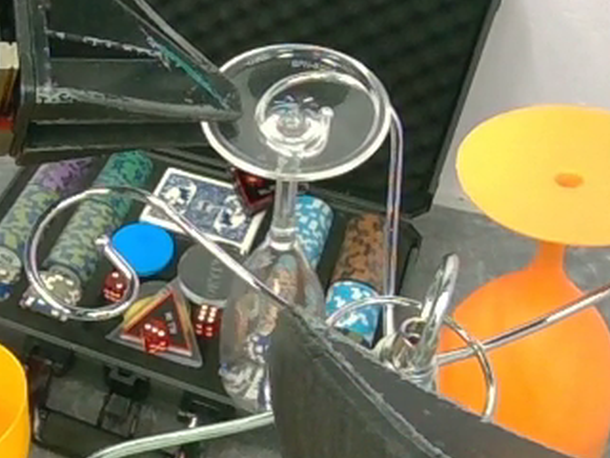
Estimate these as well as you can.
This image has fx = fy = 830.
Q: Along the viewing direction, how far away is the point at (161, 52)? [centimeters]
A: roughly 29.3 cm
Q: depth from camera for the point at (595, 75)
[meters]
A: roughly 0.698 m
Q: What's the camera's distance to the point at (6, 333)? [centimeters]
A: roughly 57.3 cm
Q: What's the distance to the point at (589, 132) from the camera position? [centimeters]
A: roughly 33.1 cm
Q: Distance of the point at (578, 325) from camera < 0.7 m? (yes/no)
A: yes
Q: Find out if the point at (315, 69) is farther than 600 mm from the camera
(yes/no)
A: no
